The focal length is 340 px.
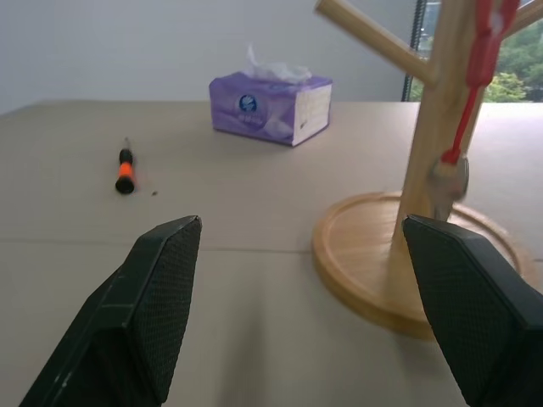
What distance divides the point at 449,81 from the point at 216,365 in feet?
0.55

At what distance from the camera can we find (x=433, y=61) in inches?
6.16

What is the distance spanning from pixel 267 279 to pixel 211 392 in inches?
2.79

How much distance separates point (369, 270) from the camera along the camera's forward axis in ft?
0.61

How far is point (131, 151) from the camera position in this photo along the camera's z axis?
36.9 centimetres

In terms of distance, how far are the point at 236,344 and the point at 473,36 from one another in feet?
0.56

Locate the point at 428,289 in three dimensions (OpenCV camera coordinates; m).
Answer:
(0.040, 0.022, 0.085)

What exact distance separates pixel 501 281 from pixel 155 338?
0.07 m

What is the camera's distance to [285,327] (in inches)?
6.38

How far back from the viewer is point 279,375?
0.14m

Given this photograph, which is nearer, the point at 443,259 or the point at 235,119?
the point at 443,259

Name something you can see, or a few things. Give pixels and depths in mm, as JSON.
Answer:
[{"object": "keychain", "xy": [477, 60], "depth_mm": 144}]

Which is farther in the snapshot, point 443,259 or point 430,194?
point 430,194

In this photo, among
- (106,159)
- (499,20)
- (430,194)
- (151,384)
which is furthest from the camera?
(106,159)

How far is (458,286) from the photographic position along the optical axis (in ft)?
0.24

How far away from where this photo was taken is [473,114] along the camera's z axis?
0.15 meters

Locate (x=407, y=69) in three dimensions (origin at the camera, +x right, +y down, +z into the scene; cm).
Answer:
(6.5, -6.5, 15.9)

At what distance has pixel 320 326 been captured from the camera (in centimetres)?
16.2
